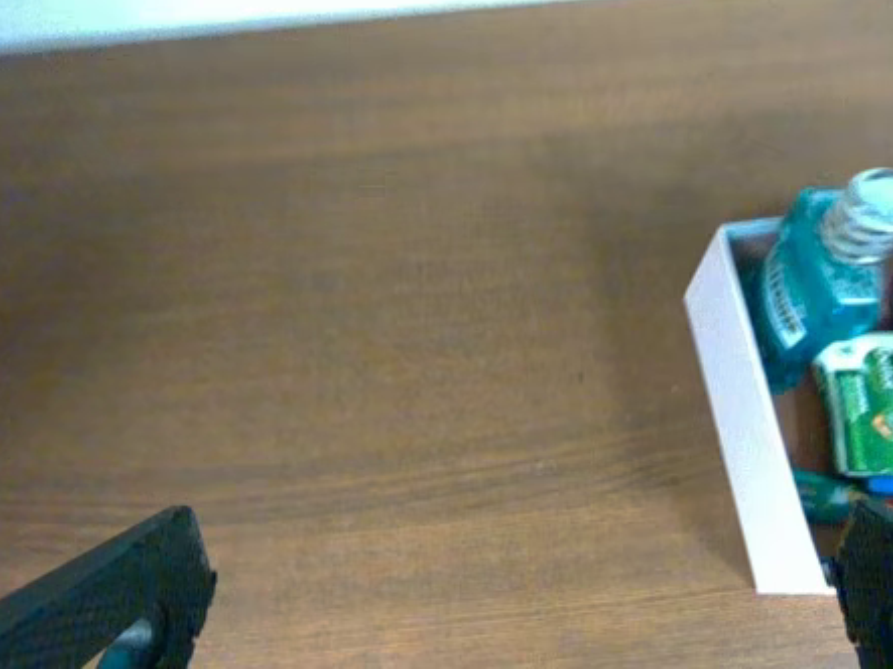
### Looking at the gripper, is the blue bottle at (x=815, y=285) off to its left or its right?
right

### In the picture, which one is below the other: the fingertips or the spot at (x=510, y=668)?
the spot at (x=510, y=668)

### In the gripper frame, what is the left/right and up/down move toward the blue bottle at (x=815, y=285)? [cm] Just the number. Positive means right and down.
13.7, 5.5

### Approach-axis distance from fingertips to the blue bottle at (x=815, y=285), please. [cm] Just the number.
21.4

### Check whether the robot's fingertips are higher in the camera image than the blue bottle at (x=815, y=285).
no

